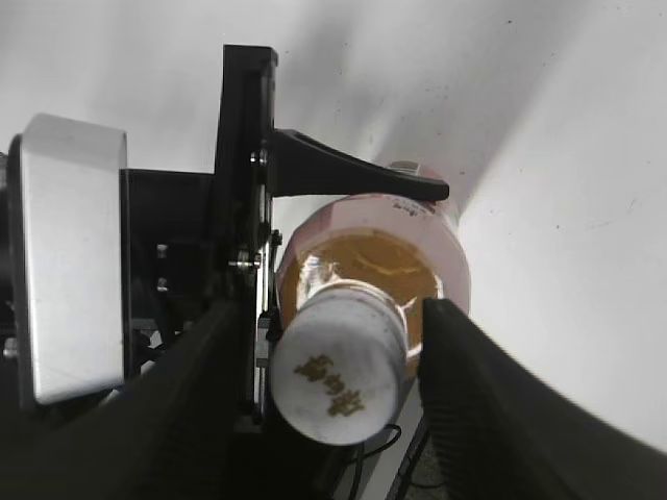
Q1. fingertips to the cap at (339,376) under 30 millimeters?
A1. yes

